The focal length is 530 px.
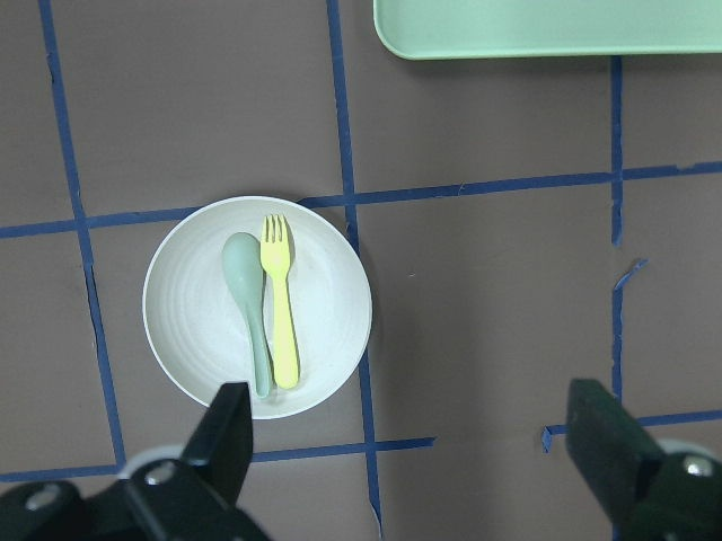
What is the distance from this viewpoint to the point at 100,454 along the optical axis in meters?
0.500

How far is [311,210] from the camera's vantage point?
46.8 centimetres

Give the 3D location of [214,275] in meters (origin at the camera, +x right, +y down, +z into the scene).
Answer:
(-0.139, 0.007, 0.473)

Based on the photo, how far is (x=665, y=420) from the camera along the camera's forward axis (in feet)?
1.660

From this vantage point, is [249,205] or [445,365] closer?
[249,205]

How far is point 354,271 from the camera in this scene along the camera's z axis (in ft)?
1.497

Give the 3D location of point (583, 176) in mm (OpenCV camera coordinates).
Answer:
(189, -82, 467)

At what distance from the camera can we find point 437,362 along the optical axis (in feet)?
1.617

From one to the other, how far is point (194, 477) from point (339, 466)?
43.3cm

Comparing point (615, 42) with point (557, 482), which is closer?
point (615, 42)

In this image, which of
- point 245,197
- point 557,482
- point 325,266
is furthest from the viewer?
point 557,482

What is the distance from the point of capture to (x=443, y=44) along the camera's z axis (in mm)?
447

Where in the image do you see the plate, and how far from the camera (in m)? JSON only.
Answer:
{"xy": [327, 304], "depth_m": 0.480}

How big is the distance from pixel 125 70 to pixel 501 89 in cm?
32.0

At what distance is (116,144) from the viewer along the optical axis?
1.491 feet

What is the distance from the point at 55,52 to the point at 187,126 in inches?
4.85

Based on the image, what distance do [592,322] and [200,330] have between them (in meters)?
0.360

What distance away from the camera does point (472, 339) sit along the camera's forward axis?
490 mm
